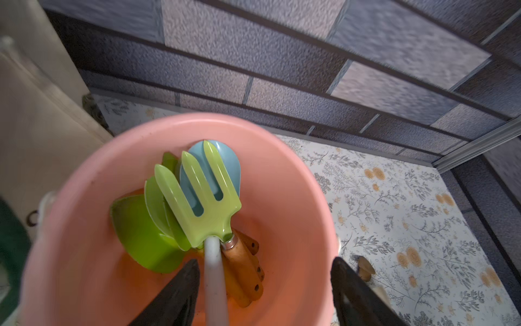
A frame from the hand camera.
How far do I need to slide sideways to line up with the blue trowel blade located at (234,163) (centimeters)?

left by 3.3 centimeters

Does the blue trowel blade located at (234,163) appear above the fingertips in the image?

yes

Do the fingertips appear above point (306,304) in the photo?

yes

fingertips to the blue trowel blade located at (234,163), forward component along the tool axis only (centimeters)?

12.4 centimeters

